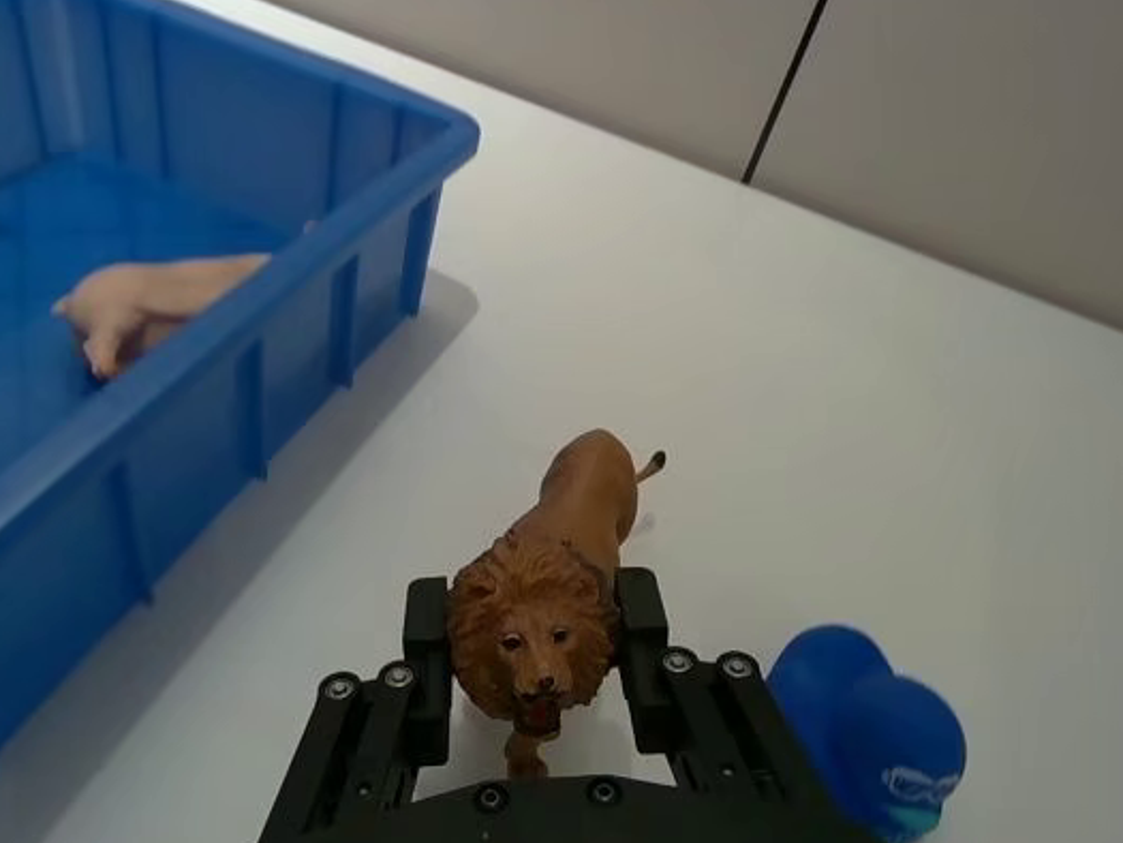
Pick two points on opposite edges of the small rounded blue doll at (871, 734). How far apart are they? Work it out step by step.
Actual span ~ 4.8 cm
Opposite edges: (785, 648), (942, 805)
Apparent span = sqrt((942 - 785)**2 + (805 - 648)**2) = 222 px
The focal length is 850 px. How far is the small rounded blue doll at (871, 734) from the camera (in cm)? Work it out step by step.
Depth = focal length * actual span / apparent span = 850 * 4.8 / 222 = 18.4 cm
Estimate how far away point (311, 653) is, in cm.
20.2
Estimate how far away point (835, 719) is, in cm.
18.5
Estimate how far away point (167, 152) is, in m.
0.323
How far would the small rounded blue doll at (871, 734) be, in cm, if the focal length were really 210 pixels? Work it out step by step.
Depth = focal length * actual span / apparent span = 210 * 4.8 / 222 = 4.5 cm
